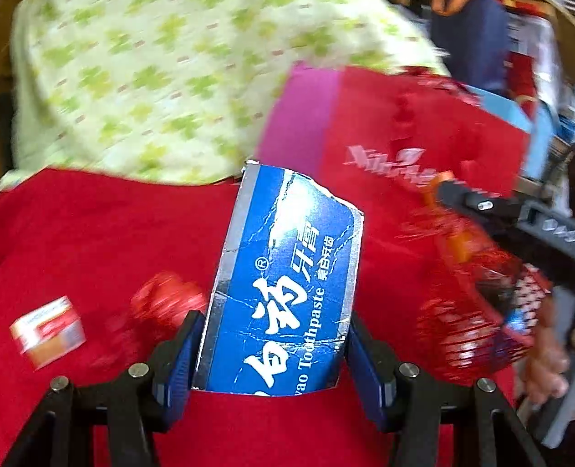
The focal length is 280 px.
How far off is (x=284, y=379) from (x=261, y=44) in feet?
2.967

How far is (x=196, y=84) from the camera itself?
85.7 centimetres

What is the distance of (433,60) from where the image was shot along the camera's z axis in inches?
23.34

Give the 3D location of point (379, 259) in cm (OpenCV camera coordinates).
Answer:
(17.4, 4.7, 50.4)

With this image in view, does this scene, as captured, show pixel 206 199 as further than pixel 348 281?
Yes

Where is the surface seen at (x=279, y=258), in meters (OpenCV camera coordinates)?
(-0.003, 0.009, 0.101)

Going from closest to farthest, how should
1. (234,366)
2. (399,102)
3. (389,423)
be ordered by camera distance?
(389,423) < (234,366) < (399,102)

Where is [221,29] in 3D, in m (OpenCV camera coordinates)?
(-0.227, -0.746, 0.798)

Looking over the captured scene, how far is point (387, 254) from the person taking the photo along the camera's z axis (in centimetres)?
49.8

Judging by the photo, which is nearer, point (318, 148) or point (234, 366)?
point (234, 366)

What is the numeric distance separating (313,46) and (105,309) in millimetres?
805

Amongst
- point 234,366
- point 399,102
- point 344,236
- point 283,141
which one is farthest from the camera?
point 283,141

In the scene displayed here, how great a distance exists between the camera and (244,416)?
23.2 centimetres

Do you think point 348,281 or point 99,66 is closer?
point 348,281

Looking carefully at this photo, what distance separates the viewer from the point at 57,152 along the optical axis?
700mm

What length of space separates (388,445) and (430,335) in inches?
6.92

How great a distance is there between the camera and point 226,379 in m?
0.087

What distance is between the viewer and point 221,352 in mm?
89

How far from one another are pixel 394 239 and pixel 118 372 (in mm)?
475

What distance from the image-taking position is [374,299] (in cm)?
42.2

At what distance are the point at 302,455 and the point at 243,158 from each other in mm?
882

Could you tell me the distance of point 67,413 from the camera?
0.045 meters

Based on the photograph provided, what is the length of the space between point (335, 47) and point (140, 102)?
64.7 centimetres
